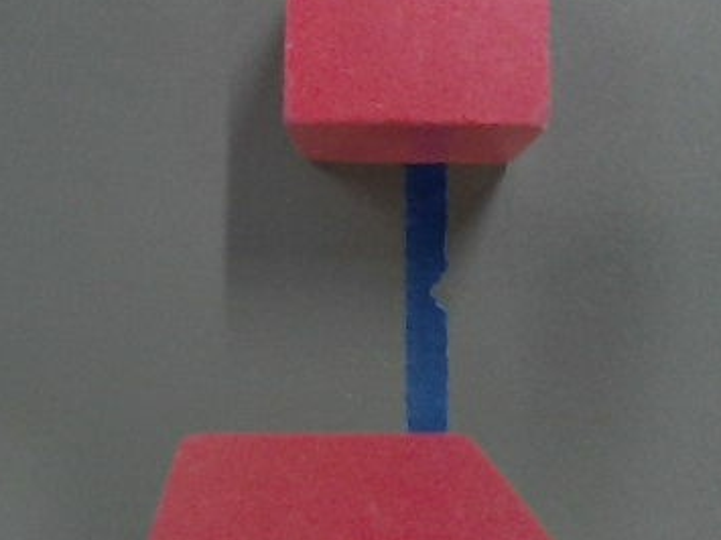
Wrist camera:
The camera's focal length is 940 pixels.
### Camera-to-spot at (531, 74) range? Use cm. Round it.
18

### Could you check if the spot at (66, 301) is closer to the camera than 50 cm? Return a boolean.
true

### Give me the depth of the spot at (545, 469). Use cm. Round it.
22

